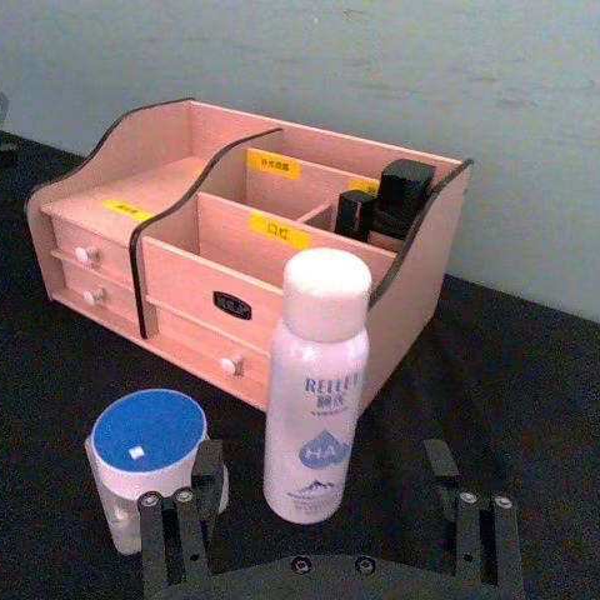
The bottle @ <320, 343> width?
around 4.0 cm
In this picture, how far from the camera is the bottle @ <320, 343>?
around 19.8 cm
